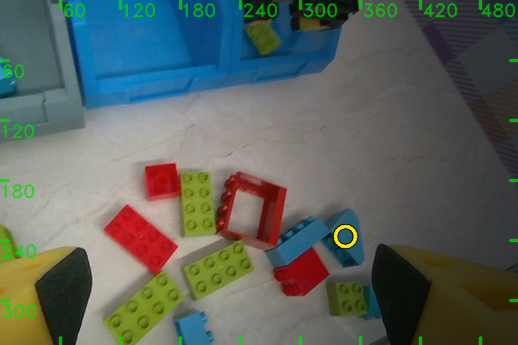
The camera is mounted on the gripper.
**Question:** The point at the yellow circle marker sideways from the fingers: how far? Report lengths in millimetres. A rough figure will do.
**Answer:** right 124 mm

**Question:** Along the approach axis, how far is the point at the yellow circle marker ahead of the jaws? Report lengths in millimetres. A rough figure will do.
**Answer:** ~216 mm

